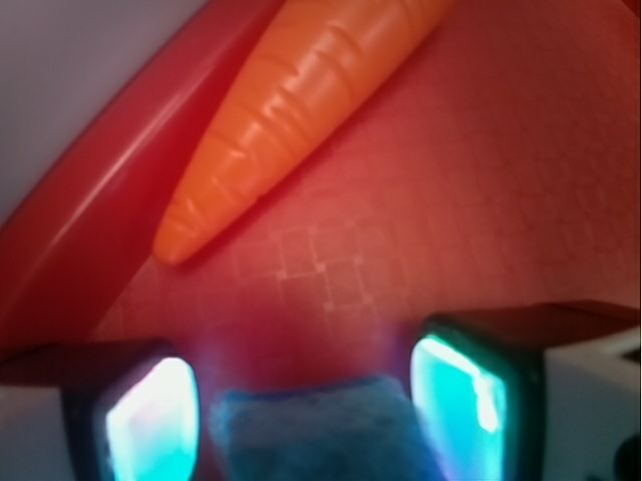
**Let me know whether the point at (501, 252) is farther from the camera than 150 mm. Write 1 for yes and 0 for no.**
0

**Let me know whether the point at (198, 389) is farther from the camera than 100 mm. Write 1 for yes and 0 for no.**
0

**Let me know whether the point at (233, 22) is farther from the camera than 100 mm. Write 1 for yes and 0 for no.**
0

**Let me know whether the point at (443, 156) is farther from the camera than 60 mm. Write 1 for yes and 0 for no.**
1

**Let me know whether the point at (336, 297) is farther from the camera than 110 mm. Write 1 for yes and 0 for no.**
0

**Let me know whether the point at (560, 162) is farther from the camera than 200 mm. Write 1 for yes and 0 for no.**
0

